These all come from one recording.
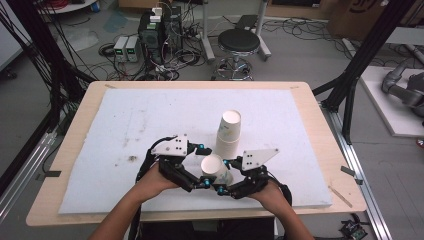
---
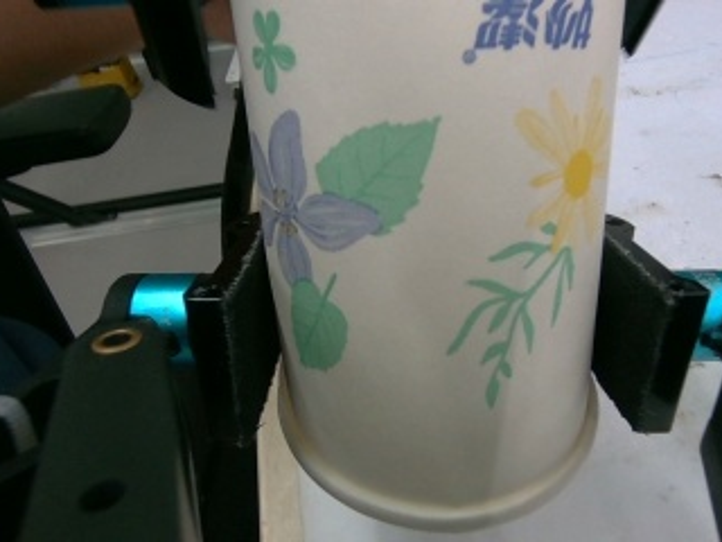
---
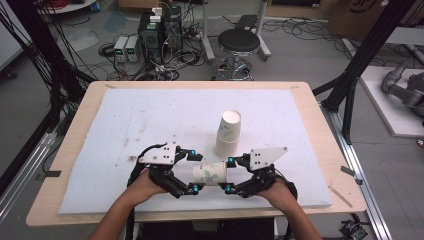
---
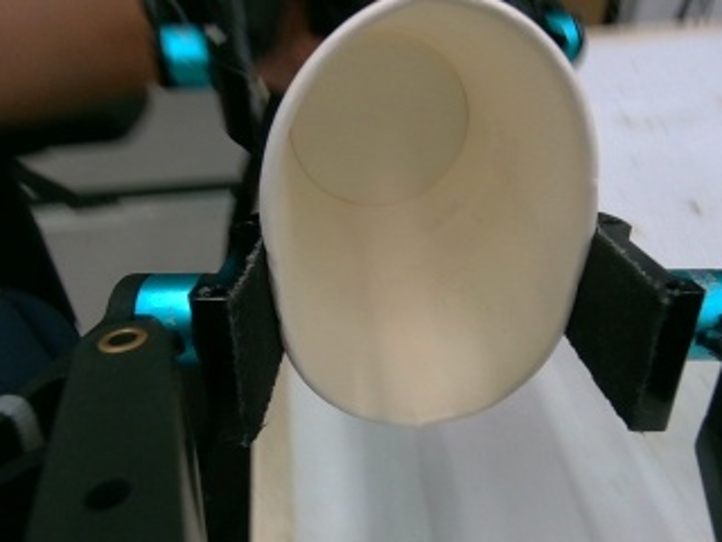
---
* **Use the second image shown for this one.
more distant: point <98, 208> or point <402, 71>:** point <98, 208>
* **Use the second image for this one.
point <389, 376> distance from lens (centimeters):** 7.7
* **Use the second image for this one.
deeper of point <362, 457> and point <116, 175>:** point <116, 175>
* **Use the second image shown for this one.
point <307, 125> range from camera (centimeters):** 6.9
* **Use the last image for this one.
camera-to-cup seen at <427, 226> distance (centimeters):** 13.0
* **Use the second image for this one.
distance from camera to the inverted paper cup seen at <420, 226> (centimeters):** 6.9
